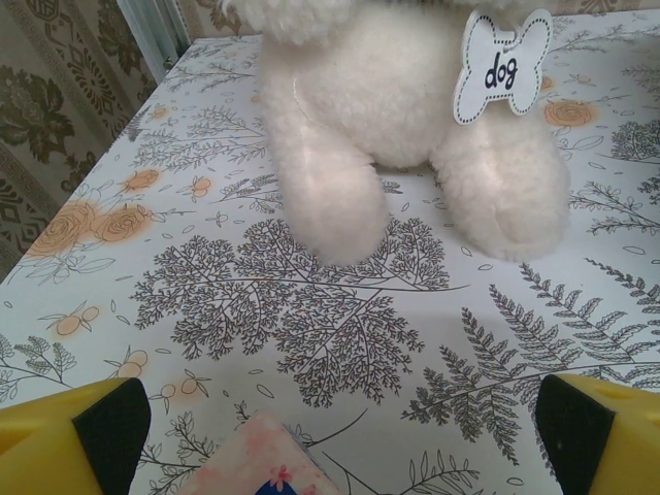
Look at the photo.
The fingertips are 64 mm off the tabletop.
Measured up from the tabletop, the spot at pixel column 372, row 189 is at 31 mm.
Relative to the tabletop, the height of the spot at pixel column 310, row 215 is 27 mm.
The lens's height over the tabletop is 158 mm.
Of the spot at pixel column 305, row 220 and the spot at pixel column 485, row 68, the spot at pixel column 305, row 220 is lower.
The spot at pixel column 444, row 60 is 93 mm above the tabletop.
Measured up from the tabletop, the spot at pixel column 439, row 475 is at 0 mm.
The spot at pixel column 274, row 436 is 27 mm above the tabletop.
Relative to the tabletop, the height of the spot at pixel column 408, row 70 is 91 mm.
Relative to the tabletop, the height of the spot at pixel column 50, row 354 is 0 mm.
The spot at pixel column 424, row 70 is 90 mm above the tabletop.
